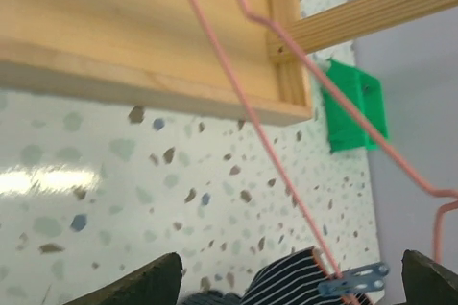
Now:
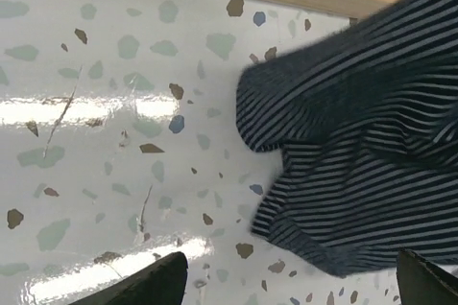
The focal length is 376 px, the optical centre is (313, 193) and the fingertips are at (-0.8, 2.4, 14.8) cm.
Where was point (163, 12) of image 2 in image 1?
[68, 123]
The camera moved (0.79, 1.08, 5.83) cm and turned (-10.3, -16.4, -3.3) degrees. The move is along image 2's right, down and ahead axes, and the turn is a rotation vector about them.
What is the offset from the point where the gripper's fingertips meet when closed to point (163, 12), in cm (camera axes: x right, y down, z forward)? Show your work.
In image 1: (68, 123)
Lens distortion: small
Without the rotation = (68, 123) rotated by (10.3, 16.4, 3.3) degrees = (198, 53)
Disparity in y = 53 − 12 = 41 px
Pixels from centre = 53 − 193 = -140 px
Depth = (focal length × move down − pixels from centre × move ahead) ÷ disparity = (376 × 1.08 − (-140) × 5.83) ÷ 41 = (406.08 − (-816.2)) ÷ 41 = 1222.28 ÷ 41 = 29.8 cm
Right of the camera ≈ -12.0 cm
Down from the camera ≈ -14.6 cm
From the fingertips = (right, down, depth) − fingertips = (-12.0, -14.6, 29.8) − (-0.8, 2.4, 14.8) = (-11.2, -17.0, 15.0) cm
If I closed now, would that point be between the fingertips? no
